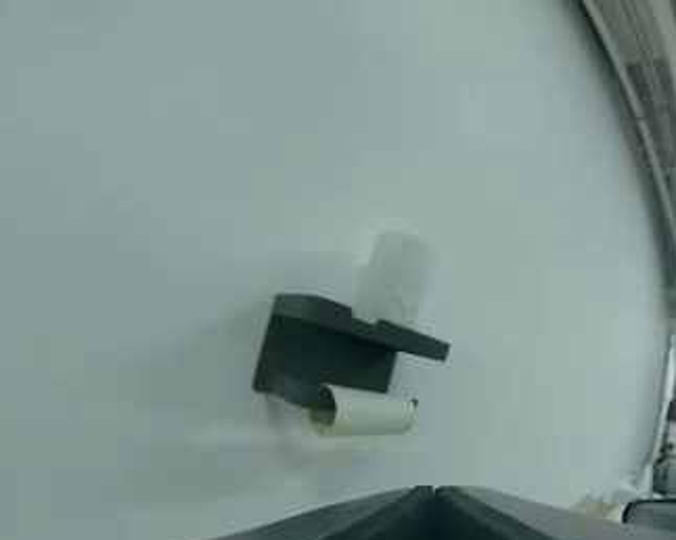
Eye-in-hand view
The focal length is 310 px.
[request] Does the spot at (402,130) lie beyond 0.57 m of the camera?
[reply] no
[request] Tell me the distance from the camera to the spot at (241,459).
[reply] About 0.281 m from the camera.
[request] Is the spot at (440,469) nearer to the point the photo was taken from than the spot at (614,97)?
[reply] yes
[request] Estimate depth: the spot at (187,233).
[reply] 0.283 m.
[request] Given the spot at (164,528) and the spot at (499,250), return the one closer to the camera.
[reply] the spot at (164,528)
